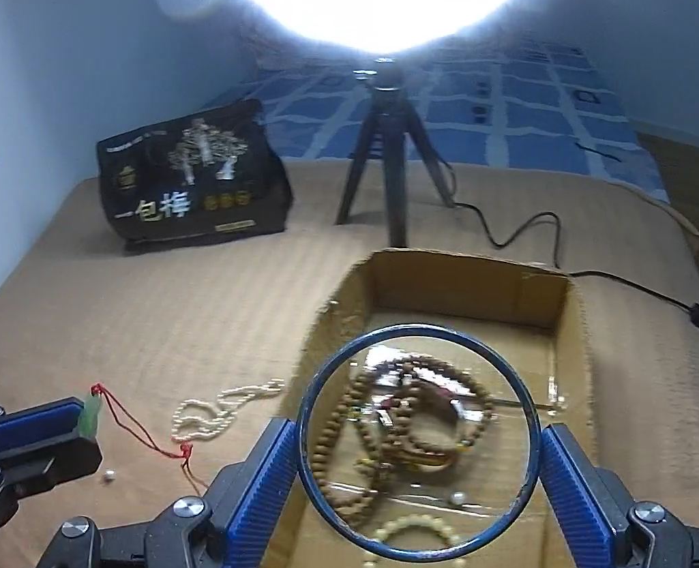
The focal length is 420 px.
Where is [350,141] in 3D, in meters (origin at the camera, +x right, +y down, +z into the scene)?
(-0.003, -0.233, 0.661)

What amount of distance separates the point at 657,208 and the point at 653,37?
1.24 meters

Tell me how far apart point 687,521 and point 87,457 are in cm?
34.9

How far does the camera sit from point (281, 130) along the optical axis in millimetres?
738

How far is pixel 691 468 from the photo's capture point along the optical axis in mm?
207

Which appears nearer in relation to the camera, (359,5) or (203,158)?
(359,5)

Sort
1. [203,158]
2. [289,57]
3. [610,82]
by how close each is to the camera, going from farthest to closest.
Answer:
[610,82] → [289,57] → [203,158]

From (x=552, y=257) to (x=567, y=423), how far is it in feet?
0.67

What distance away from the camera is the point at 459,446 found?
248 millimetres

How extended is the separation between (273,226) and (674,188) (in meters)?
1.28

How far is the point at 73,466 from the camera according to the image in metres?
0.13

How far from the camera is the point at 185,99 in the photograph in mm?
939

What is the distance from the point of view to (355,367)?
320mm

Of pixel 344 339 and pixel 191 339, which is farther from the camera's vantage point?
pixel 191 339

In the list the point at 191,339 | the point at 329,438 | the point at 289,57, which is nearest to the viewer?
the point at 329,438

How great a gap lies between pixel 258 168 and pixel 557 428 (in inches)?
15.95

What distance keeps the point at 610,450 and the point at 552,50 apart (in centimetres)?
129.5

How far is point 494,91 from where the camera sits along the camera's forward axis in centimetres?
78.5

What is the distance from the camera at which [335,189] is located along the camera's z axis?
529 millimetres

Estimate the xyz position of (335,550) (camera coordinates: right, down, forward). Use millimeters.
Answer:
(-14, 163, 222)

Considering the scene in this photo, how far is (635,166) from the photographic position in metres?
0.52

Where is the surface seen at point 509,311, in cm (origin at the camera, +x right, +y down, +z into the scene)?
(12.9, 2.1, 32.1)
